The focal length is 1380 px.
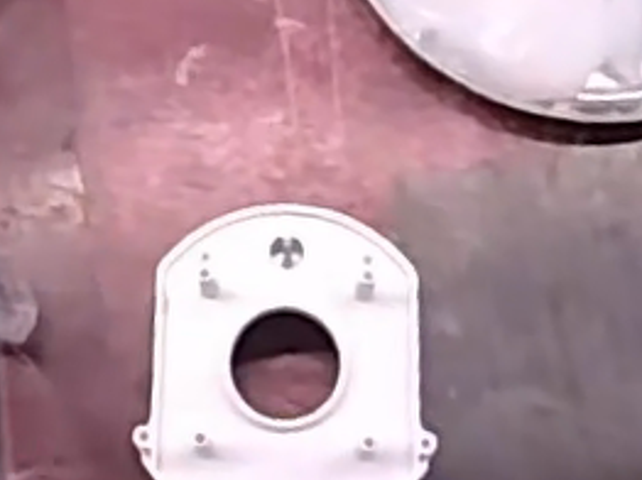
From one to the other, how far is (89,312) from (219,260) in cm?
4.1

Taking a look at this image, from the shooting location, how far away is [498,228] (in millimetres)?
338

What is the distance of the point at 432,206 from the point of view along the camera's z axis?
0.338 metres

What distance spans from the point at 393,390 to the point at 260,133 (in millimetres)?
77

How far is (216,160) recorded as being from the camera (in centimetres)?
33.9

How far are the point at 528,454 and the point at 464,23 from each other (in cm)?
10.2

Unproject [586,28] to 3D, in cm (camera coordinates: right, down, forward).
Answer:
(6.4, -5.1, 33.6)

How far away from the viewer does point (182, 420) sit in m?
0.301

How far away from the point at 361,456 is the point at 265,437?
0.068ft

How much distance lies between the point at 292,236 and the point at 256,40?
0.061 m

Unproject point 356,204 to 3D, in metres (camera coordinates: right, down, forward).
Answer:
(0.009, -0.009, 0.337)

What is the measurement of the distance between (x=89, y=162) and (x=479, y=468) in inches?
4.64

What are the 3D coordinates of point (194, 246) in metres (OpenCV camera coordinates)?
(-0.028, 0.001, 0.311)

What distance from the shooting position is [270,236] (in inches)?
12.27

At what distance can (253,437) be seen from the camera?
30.1cm

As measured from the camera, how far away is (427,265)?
13.23 inches

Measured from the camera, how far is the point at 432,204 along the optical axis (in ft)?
1.108

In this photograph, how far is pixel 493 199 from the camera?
339 mm
